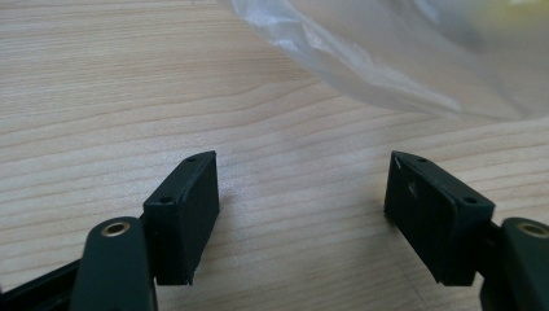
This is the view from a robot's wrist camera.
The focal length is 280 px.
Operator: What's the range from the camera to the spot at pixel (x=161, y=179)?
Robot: 11.3 cm.
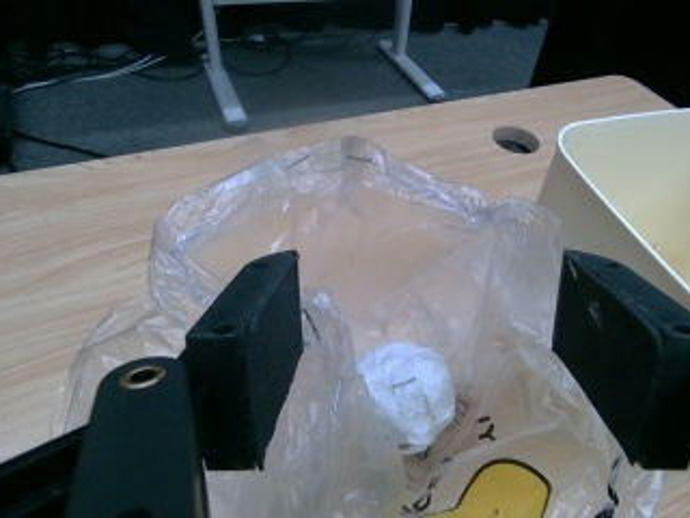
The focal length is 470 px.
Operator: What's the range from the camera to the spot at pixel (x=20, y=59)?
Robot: 172.7 cm.
